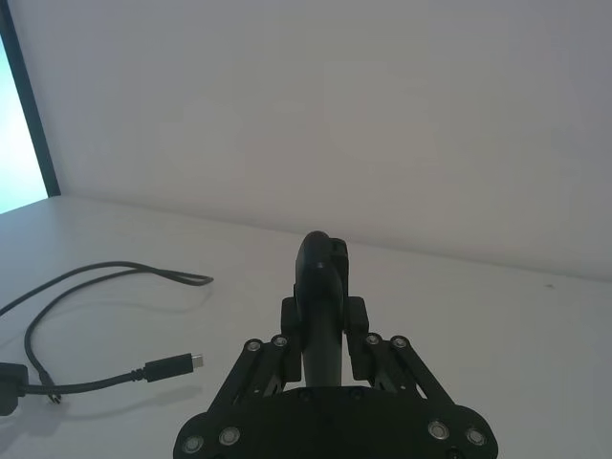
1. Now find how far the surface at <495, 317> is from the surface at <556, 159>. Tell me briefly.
Looks like 0.246 m.
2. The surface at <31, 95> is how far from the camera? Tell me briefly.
Depth: 0.762 m.
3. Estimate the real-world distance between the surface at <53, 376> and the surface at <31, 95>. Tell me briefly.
The distance is about 0.666 m.
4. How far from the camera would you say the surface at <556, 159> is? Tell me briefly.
The surface at <556, 159> sits about 0.517 m away.
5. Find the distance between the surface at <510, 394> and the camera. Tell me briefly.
0.347 m from the camera.
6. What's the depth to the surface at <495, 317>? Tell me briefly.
It's roughly 0.448 m from the lens.
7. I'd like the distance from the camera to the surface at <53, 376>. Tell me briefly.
Close to 0.355 m.
